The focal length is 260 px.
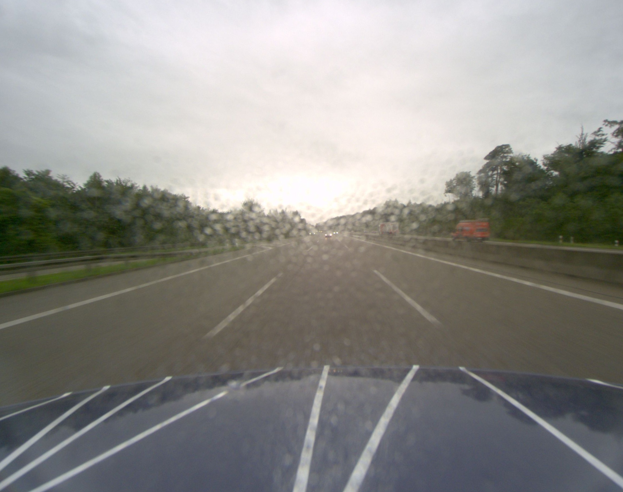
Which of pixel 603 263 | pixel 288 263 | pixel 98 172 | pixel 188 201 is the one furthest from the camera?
pixel 188 201

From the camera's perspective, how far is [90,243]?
3617cm

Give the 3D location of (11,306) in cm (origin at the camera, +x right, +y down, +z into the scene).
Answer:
(-743, 149, 715)

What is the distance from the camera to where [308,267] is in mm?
12367

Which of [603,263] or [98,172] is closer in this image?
[603,263]

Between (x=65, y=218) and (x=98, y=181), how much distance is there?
14.3 metres

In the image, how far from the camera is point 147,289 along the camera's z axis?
8.66 meters

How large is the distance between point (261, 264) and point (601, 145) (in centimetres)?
9100

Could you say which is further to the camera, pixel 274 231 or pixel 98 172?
pixel 274 231

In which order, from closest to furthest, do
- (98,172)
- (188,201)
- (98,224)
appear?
(98,224) < (98,172) < (188,201)

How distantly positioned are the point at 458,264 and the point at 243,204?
54802mm

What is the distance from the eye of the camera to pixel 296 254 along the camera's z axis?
1933cm

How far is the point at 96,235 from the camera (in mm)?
39062

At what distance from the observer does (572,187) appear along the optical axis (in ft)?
171

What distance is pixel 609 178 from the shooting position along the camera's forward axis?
43.7 m

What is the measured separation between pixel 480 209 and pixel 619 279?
6829cm

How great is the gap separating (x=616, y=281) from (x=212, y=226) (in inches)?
1864

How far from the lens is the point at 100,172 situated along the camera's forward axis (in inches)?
1865

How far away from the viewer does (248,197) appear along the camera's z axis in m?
59.9

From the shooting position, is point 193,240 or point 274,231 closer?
point 193,240

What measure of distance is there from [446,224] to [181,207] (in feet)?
206

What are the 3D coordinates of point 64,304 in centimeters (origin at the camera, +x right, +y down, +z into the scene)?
(-623, 146, 718)

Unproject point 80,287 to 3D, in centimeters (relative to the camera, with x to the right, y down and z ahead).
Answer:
(-767, 136, 943)
